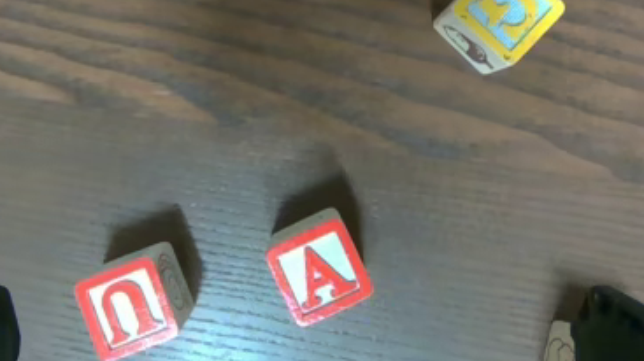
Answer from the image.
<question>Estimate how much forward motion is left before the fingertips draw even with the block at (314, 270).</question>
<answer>84 mm</answer>
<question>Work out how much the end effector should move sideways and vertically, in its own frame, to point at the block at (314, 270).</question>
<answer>right 9 mm; down 63 mm</answer>
